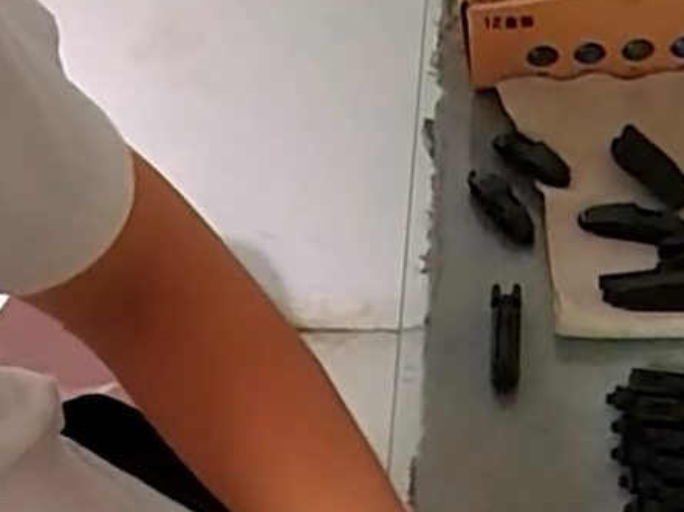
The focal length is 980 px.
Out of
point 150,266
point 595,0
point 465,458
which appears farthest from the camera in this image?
point 595,0

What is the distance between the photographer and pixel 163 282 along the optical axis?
0.414 m

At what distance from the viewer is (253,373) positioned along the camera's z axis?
1.349 ft

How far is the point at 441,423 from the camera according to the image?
2.141 feet

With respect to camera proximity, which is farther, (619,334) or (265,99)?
(265,99)

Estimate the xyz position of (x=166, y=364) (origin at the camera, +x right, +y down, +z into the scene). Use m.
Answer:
(-0.072, 0.045, 0.407)

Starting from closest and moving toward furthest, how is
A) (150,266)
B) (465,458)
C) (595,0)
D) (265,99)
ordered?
(150,266), (465,458), (595,0), (265,99)

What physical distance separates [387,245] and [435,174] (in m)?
0.717

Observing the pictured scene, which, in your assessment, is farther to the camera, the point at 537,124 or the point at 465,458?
the point at 537,124

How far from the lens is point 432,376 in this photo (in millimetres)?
682

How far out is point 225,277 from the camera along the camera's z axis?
42.9cm

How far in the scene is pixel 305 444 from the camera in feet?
1.334

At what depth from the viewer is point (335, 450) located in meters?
0.410

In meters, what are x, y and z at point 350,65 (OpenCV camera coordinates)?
(0.015, -0.265, 1.432)

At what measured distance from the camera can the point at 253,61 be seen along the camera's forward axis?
4.846 ft

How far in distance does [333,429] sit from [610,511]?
0.822ft

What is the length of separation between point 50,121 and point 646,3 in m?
0.585

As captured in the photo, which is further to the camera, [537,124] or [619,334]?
[537,124]

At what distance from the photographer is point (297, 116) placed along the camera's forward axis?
1.493 metres

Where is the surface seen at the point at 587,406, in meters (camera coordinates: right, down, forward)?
(0.163, 0.100, 0.636)

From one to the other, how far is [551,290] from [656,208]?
4.29 inches

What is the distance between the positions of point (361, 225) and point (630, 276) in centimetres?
86.4

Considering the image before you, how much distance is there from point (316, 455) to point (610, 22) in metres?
0.545
